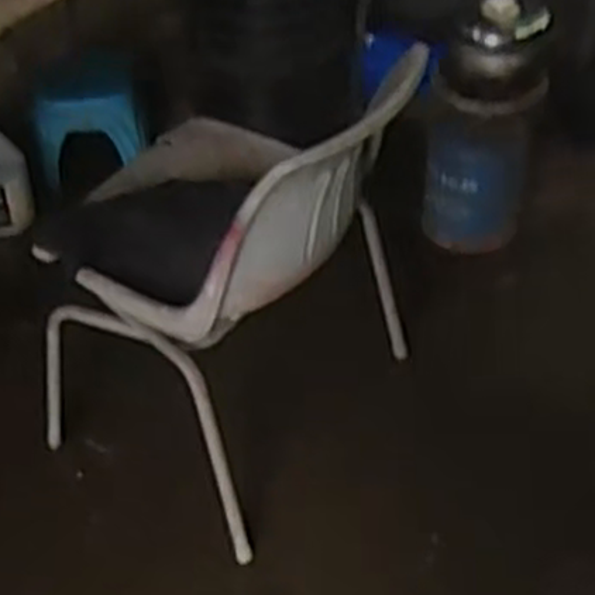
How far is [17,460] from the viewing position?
1869 mm

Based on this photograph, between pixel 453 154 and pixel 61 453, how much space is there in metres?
1.079

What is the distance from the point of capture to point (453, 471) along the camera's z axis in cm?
219.3

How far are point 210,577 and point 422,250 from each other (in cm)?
95.9

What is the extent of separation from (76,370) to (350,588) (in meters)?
0.672

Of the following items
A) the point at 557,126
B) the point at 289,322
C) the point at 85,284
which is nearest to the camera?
the point at 85,284

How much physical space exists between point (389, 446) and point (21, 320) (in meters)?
0.765

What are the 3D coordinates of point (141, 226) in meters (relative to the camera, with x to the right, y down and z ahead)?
(-0.236, -0.108, 1.573)

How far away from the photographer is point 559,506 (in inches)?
84.75

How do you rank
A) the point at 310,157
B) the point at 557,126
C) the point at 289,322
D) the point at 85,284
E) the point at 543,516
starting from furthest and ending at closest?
the point at 557,126, the point at 543,516, the point at 289,322, the point at 85,284, the point at 310,157

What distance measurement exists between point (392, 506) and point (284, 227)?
82.8 cm

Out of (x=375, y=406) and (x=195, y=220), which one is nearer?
(x=195, y=220)

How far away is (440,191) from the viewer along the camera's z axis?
7.725 feet

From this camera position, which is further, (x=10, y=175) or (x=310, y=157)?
(x=10, y=175)

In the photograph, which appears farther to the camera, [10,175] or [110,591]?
[10,175]

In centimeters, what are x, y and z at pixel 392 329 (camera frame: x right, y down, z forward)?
(18.5, 6.3, 208.4)

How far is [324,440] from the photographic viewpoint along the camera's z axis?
6.482 feet

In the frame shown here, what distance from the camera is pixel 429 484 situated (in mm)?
2162

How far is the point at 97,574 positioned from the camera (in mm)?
1753

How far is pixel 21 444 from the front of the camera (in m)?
1.885

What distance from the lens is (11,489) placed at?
72.25 inches

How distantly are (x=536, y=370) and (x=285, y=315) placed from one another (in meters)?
0.693

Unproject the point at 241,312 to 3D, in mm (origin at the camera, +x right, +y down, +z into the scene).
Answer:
(-84, 22, 1571)
